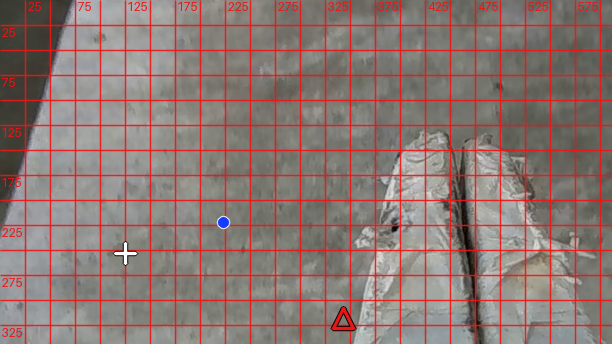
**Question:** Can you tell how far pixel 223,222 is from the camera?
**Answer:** Somewhere near 82.8 centimetres.

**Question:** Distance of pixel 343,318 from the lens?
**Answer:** It's roughly 72.1 centimetres from the lens.

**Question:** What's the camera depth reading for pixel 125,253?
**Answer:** Looks like 84.5 centimetres.

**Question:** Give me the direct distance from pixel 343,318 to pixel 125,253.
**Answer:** About 32.4 centimetres.

